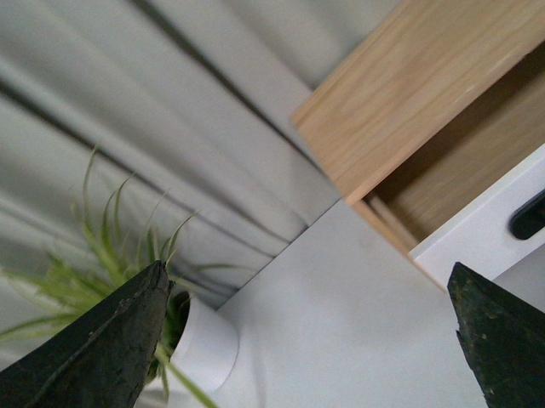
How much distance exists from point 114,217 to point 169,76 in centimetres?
24.5

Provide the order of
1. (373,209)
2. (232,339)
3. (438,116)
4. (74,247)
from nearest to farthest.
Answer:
(438,116) < (373,209) < (74,247) < (232,339)

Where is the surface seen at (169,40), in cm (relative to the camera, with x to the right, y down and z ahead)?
(-13.5, -22.1, 44.1)

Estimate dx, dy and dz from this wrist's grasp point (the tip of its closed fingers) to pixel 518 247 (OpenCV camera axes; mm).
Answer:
(177, 8, 153)

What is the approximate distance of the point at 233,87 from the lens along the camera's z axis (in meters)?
0.502

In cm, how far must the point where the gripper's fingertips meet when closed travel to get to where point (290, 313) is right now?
52.4

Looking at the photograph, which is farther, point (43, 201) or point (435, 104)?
point (43, 201)

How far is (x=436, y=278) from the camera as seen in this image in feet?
0.847

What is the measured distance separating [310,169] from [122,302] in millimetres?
550

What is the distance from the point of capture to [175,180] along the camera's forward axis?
0.559 m

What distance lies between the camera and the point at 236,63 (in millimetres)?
482

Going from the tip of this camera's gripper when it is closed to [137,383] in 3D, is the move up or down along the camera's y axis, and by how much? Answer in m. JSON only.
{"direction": "down", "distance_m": 0.022}

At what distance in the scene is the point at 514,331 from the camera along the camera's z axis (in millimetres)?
74

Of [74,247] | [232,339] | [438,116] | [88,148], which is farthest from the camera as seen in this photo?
[232,339]

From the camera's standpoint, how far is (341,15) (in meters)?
0.491

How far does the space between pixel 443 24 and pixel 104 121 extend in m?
0.449

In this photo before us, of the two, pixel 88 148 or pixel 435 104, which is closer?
pixel 435 104

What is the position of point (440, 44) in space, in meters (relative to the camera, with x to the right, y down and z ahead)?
(0.173, -0.169, 0.346)

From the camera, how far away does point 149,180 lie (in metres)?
0.551

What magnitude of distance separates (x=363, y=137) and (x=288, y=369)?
0.378m

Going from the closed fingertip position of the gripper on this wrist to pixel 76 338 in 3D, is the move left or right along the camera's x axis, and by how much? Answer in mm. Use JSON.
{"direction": "left", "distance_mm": 48}

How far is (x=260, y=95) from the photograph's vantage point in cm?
51.6

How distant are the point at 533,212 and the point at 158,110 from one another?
18.02 inches

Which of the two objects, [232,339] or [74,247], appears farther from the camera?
[232,339]

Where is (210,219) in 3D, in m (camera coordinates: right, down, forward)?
(-0.113, 0.020, 0.625)

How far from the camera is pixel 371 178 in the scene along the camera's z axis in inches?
12.15

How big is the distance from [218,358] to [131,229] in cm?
27.4
